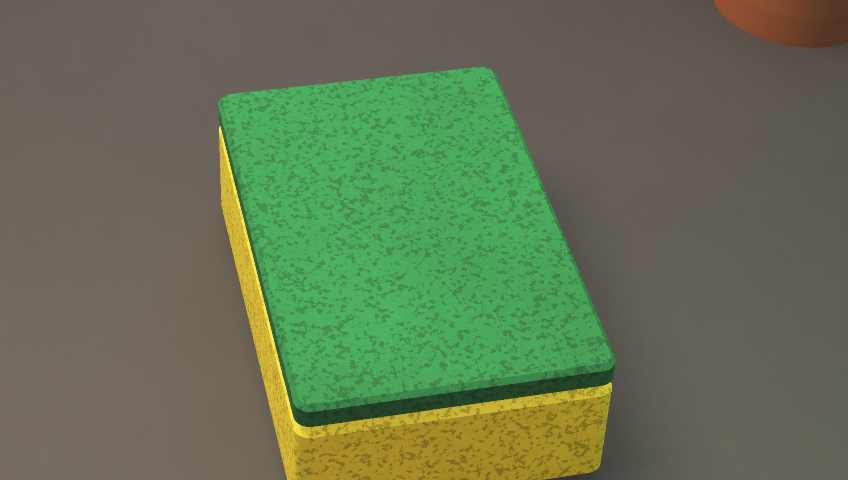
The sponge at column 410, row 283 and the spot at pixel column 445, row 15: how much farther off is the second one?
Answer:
~120 mm
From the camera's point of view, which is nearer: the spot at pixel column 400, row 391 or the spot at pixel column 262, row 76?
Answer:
the spot at pixel column 400, row 391
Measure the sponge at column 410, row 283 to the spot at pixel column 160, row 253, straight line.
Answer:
~75 mm
